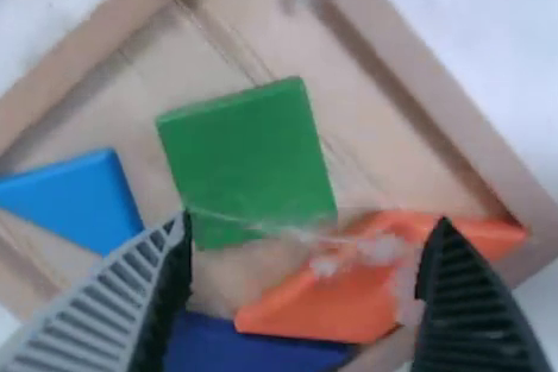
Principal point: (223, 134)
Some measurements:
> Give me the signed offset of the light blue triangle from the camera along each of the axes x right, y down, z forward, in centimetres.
(-3.9, 1.7, 13.7)
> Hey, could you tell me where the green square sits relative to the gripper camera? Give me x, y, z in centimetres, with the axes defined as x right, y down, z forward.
(0.6, 0.6, 13.3)
